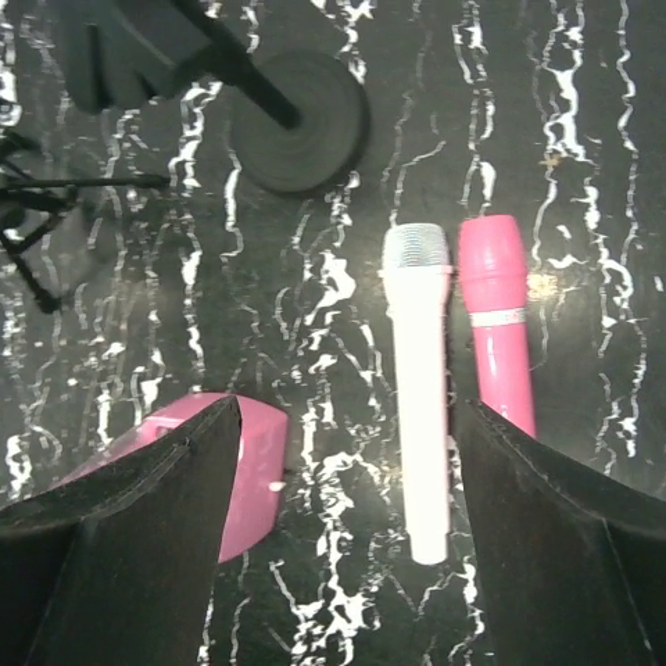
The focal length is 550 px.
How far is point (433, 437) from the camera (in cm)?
37.1
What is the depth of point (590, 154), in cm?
36.6
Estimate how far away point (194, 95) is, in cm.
44.0
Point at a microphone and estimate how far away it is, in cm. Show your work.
Pixel: (415, 271)
Endpoints: (416, 224), (416, 561)
Size in pixels = 561 - 224 = 337 px
Real size ~ 23.3 cm
Depth = focal length * real size / size in pixels = 550 * 23.3 / 337 = 38.0 cm
